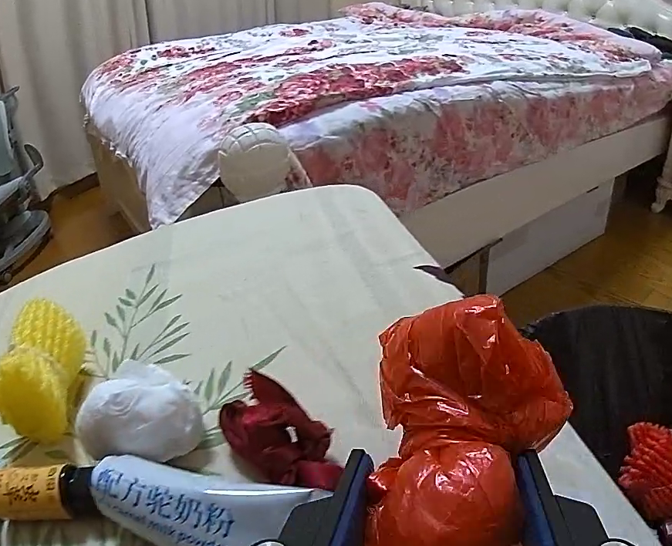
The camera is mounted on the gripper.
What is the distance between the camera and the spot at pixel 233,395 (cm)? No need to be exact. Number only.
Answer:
22
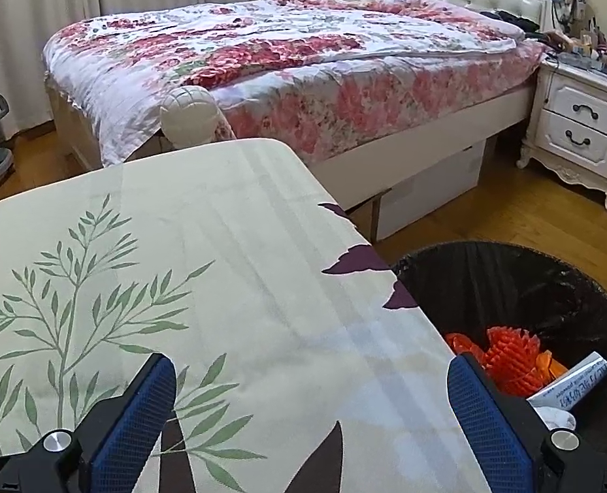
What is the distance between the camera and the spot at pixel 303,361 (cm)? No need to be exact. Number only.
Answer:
20
